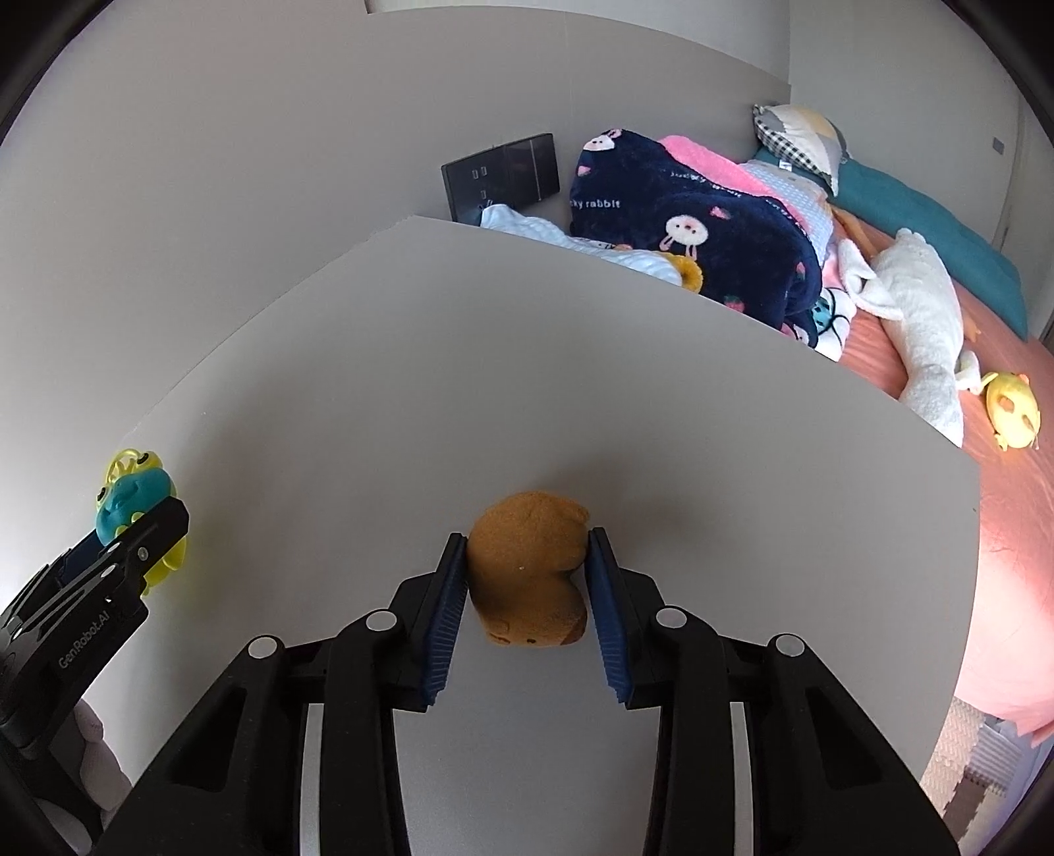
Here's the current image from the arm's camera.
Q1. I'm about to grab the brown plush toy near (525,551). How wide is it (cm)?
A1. 2.9 cm

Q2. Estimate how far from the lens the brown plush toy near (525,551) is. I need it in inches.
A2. 4.0 in

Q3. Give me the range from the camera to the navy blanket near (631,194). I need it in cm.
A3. 36.5 cm

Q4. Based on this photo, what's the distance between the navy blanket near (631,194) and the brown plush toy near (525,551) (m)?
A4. 0.409 m

